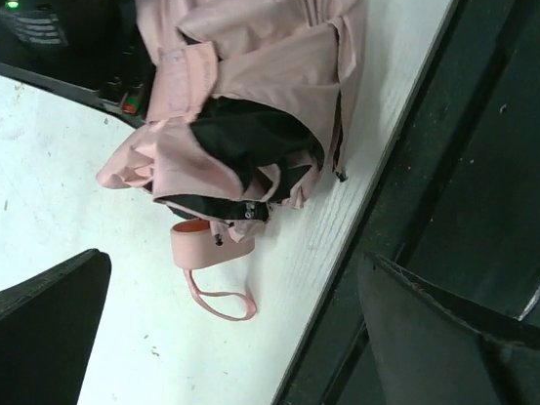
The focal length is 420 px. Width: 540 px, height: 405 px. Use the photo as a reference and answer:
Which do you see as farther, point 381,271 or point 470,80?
point 470,80

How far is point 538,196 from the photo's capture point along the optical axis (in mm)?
212

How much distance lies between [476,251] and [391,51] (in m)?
0.117

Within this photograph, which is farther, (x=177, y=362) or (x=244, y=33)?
(x=177, y=362)

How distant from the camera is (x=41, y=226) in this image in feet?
1.346

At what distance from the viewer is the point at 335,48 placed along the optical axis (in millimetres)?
204

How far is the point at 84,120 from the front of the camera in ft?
1.181

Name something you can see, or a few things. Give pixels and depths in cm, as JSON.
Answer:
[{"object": "umbrella", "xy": [243, 117], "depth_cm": 16.9}]

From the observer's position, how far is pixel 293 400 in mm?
295

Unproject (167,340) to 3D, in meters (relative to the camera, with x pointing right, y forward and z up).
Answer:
(-0.086, 0.345, -0.115)

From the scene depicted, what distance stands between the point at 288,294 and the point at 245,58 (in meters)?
0.163

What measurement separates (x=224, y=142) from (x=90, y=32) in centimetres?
9.9

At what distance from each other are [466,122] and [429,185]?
0.123 ft

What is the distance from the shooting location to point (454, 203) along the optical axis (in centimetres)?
23.1

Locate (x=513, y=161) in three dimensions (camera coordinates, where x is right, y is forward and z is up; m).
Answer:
(0.120, 0.216, 0.020)

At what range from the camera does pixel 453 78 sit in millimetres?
227

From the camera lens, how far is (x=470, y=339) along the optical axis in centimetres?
7.5

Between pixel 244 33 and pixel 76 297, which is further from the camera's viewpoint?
pixel 244 33
